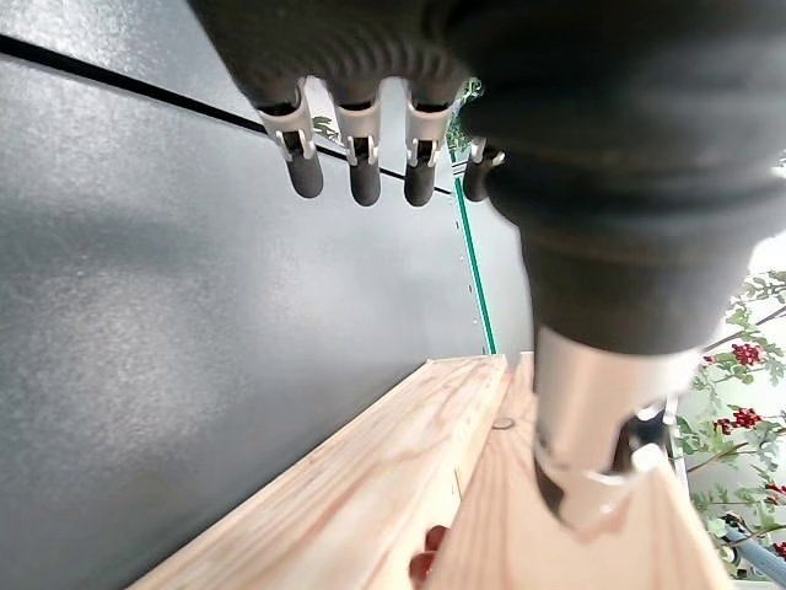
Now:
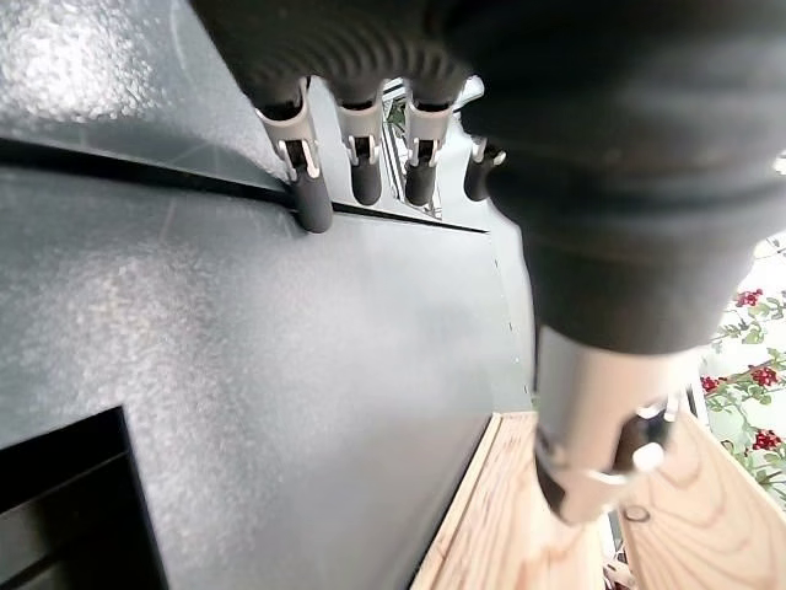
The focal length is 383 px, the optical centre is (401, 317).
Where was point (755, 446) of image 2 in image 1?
[735, 424]
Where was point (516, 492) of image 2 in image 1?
[407, 413]
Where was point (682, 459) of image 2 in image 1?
hidden
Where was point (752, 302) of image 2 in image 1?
hidden
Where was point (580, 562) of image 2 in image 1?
[428, 461]
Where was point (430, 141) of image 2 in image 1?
on the gripper
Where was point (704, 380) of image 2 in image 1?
hidden
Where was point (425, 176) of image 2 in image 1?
on the gripper
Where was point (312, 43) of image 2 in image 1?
on the gripper
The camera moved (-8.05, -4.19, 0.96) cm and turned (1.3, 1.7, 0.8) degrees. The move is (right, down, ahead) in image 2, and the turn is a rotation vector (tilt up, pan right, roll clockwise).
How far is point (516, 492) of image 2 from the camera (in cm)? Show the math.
In image 1: (407, 413)
Lens distortion: small
Corrected for the turn = (407, 413) rotated by (-1.3, -1.7, -0.8) degrees = (397, 422)
Shift in x = 397 - 516 = -119 px
Pixels from centre = 397 - 401 = -4 px
Depth = (focal length × move right - pixels from centre × move ahead) / shift = (383 × (-8.05) - (-4) × 0.96) / (-119) = (-3083.15 - (-3.84)) / (-119) = -3079.31 / (-119) = 25.9 cm
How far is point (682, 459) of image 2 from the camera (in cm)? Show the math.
In image 1: hidden, so can't triangulate
Depth ≈ 26.1 cm
